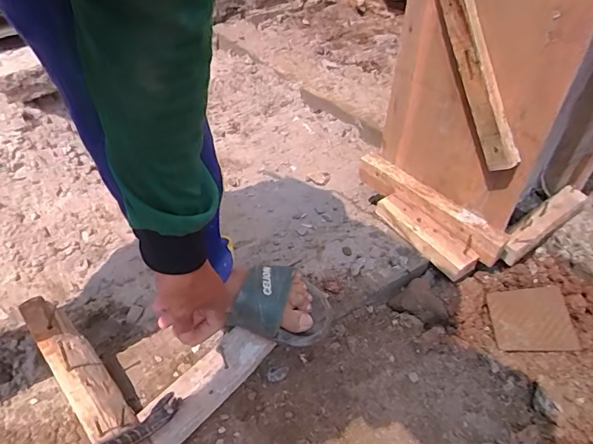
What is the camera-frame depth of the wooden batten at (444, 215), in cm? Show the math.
Opposite edges: (360, 159), (501, 252)
Physical size across the view ≈ 33.1 cm
Size in the image = √((501 - 360)² + (252 - 159)²) = 169 px
Focal length ≈ 450 px
Distance = focal length × physical size / size in the image = 450 × 33.1 / 169 = 88.1 cm
